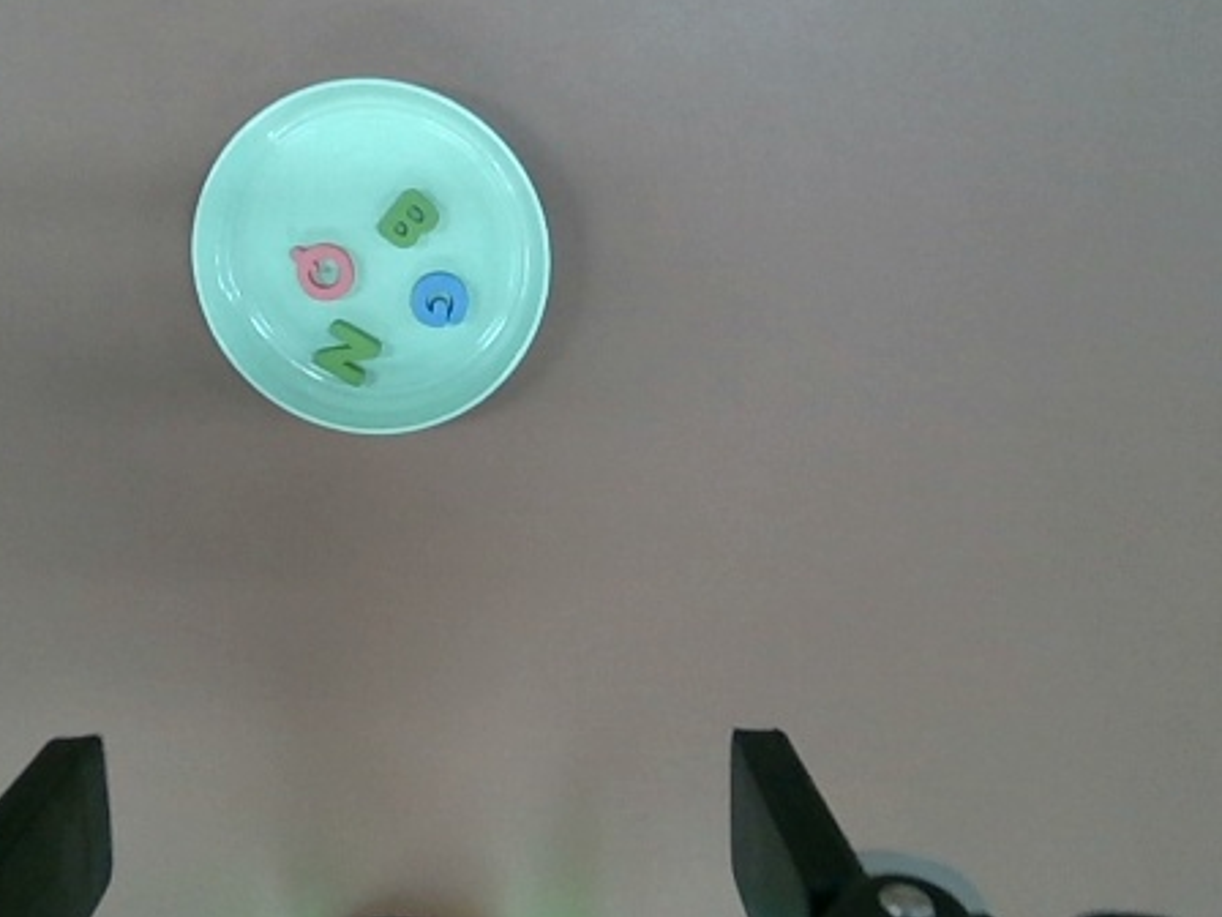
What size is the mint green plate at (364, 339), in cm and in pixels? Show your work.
Physical size: about 19.8 cm
Edges: (192, 256), (549, 256)
Size in pixels = 549 - 192 = 357 px
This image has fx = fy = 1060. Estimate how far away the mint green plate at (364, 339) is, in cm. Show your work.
Depth = focal length * physical size / size in pixels = 1060 * 19.8 / 357 = 58.8 cm
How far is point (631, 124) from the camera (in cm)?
57.7
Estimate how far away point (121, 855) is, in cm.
73.3
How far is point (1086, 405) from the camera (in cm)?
60.3
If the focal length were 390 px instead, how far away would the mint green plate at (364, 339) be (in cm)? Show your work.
Depth = focal length * physical size / size in pixels = 390 * 19.8 / 357 = 21.6 cm
